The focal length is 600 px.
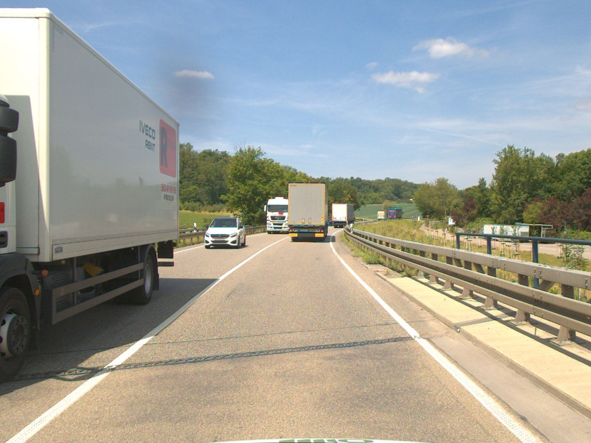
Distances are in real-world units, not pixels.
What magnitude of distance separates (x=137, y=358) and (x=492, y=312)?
17.7ft

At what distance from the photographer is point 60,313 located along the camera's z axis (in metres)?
6.70

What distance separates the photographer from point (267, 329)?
847 centimetres

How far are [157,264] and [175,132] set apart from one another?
9.72ft

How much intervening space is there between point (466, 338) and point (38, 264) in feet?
17.6

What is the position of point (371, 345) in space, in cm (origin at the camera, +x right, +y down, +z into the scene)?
(96, 149, 752)

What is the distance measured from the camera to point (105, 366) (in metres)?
6.25

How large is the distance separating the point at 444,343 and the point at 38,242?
503 centimetres

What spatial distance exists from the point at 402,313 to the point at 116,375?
5505 millimetres

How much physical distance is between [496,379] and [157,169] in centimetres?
730

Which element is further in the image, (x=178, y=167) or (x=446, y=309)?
(x=178, y=167)

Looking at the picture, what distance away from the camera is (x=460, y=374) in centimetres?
602

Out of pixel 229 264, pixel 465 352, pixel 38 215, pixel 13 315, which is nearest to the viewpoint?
pixel 13 315

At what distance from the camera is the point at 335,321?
9.16 meters

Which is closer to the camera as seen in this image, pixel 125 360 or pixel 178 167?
pixel 125 360

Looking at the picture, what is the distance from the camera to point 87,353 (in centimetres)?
689

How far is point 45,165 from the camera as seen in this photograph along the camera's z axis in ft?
18.8

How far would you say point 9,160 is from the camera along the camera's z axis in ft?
20.9

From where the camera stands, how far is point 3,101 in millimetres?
5823

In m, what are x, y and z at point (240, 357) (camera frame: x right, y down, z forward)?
(-0.63, 1.50, 6.88)

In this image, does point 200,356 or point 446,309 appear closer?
point 200,356

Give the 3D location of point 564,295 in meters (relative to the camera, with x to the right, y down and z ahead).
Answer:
(3.10, 0.81, 6.87)

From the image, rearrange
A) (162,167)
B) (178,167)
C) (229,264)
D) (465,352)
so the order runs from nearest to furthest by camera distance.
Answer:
(465,352)
(162,167)
(178,167)
(229,264)
